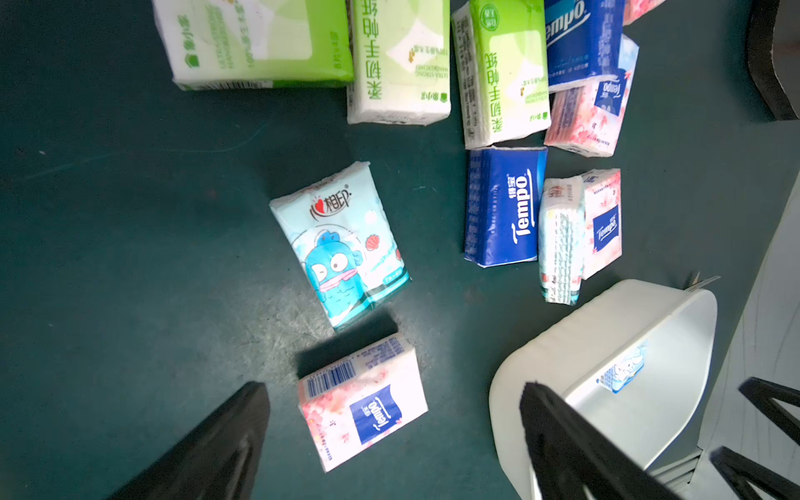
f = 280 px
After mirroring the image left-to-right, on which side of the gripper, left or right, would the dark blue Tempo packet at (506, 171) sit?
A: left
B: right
A
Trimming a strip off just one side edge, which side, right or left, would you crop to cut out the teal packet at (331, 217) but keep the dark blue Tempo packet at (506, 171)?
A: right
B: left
B
